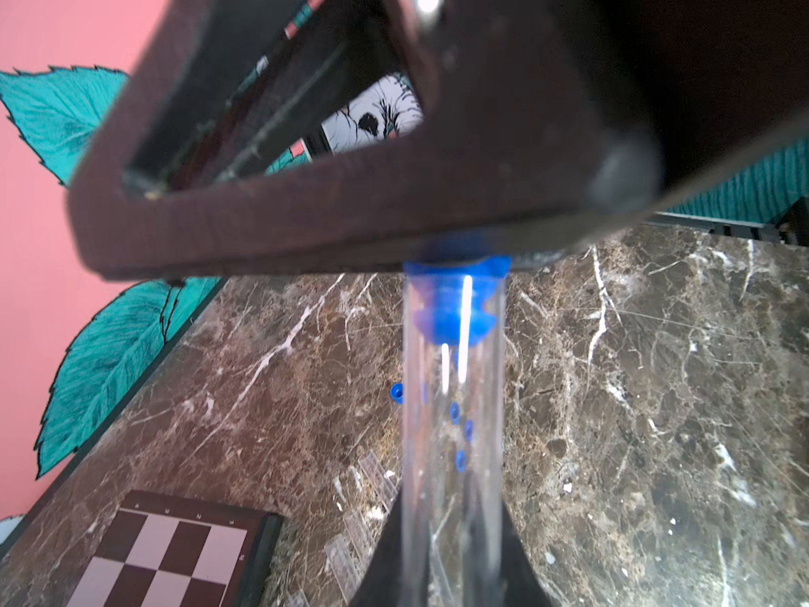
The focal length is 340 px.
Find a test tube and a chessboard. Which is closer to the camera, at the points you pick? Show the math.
Test tube: at (444, 507), depth ≈ 5.8 cm
Chessboard: at (181, 553), depth ≈ 27.5 cm
Comparison: 5.8 < 27.5
Answer: test tube
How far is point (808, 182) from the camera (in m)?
0.42
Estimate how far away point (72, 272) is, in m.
0.36
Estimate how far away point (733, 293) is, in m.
0.37
